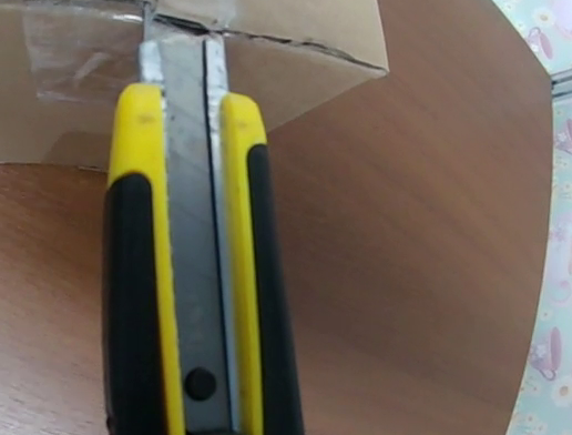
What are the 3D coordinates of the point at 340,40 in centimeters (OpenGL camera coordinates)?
(1.5, 4.5, -11.3)

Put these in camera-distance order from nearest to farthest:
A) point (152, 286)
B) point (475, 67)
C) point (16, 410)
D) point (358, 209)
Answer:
point (152, 286), point (16, 410), point (358, 209), point (475, 67)

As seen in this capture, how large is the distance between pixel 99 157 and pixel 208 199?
0.146 meters

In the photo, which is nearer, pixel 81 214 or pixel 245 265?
pixel 245 265

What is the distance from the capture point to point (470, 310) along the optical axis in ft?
1.294

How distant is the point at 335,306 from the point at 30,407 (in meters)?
0.199

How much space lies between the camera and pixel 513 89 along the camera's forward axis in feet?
1.638

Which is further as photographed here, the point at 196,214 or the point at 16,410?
the point at 16,410

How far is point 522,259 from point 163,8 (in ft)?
1.573

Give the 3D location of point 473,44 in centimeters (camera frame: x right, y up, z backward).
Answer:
(21.5, 19.1, -45.8)

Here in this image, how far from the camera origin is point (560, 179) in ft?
1.953

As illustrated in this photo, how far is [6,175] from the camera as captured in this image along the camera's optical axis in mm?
205

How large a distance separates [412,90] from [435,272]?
6.00 inches

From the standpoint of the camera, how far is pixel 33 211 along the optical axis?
212 mm

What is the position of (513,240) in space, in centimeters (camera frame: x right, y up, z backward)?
(24.6, -2.0, -45.1)

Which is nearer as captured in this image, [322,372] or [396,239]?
[322,372]

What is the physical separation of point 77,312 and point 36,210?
0.057m

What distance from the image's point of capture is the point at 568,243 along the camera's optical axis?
21.57 inches

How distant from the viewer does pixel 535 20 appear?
0.553m

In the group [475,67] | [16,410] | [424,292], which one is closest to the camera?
[16,410]

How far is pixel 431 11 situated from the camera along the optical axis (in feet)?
1.380

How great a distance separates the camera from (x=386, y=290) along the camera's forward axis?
0.334 m

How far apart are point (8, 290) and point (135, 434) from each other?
185 millimetres
